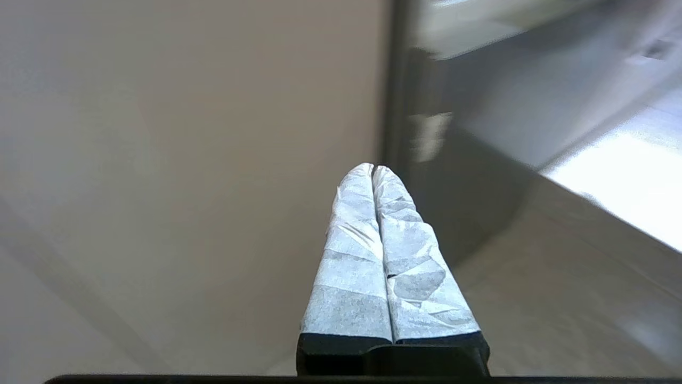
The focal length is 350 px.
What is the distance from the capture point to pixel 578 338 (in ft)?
3.354

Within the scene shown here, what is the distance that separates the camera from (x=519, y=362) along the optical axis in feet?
3.195

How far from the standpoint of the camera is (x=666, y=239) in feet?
3.815
